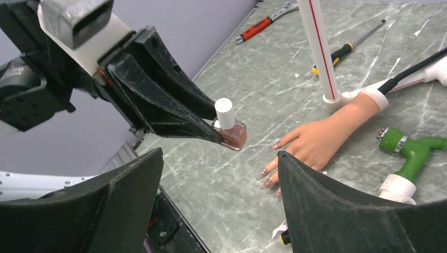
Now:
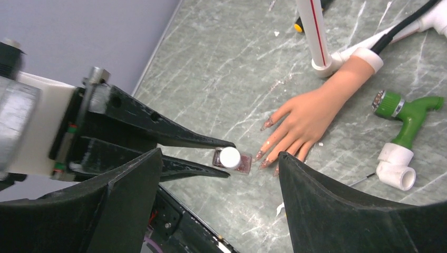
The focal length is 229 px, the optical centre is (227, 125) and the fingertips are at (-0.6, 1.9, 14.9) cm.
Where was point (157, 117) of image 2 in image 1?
[179, 70]
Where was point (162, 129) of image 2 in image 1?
[179, 79]
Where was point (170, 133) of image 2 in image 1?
[184, 85]
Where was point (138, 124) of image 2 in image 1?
[163, 66]
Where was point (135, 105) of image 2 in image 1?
[166, 53]
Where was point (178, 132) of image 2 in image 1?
[191, 87]
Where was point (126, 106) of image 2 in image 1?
[160, 49]
